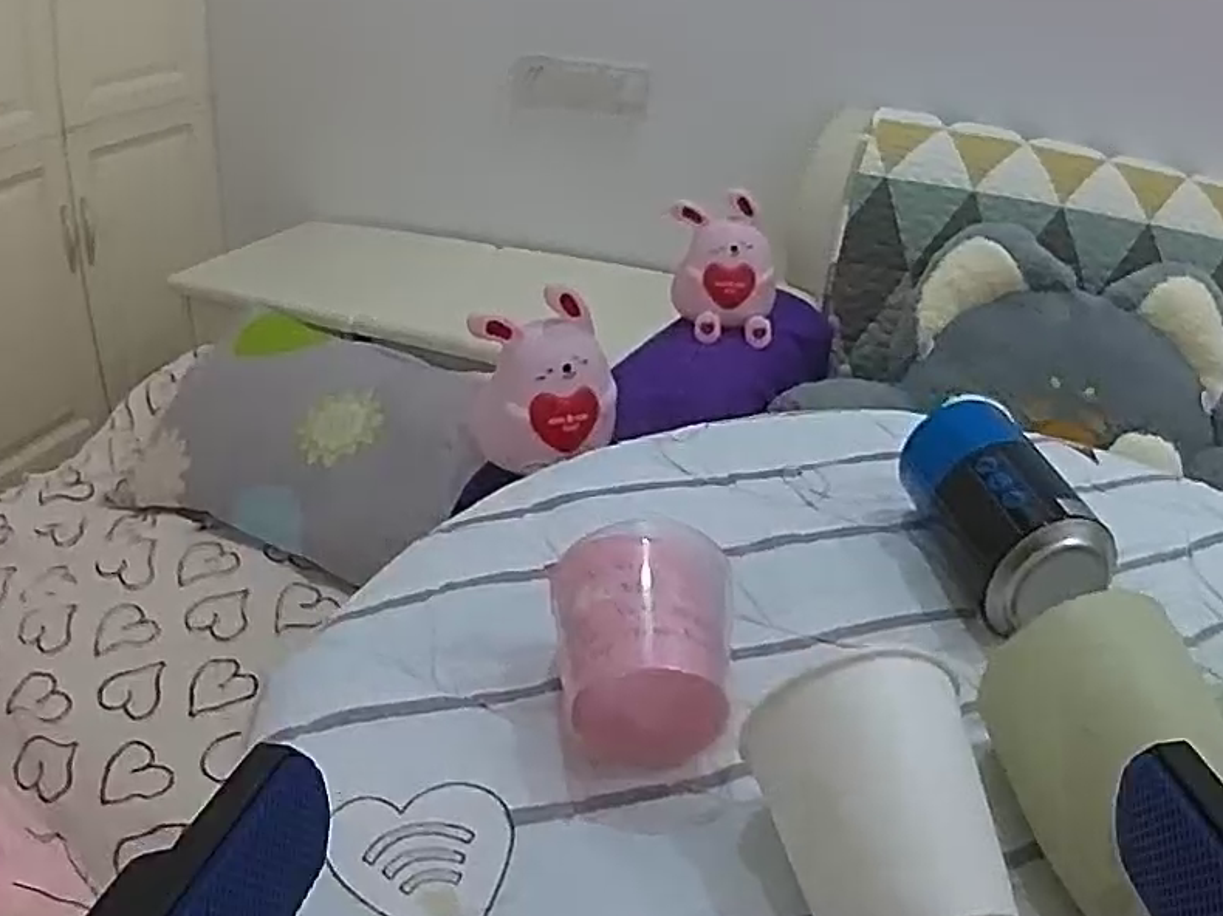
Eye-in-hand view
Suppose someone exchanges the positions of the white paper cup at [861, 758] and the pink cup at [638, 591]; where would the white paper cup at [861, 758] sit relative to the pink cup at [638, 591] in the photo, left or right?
left
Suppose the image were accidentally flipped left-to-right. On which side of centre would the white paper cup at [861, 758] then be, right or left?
left
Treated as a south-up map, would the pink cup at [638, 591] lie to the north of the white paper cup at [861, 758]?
no
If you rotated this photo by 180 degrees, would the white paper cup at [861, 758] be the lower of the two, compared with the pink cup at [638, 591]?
no
